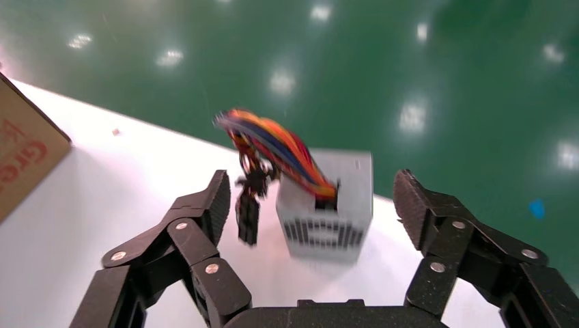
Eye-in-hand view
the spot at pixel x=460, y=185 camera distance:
1.16 meters
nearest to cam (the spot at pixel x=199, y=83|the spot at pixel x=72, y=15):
the spot at pixel x=199, y=83
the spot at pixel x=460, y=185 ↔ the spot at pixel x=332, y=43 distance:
0.98 meters
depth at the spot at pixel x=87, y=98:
1.45 meters
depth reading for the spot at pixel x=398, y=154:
1.23 meters
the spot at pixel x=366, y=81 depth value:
1.46 meters
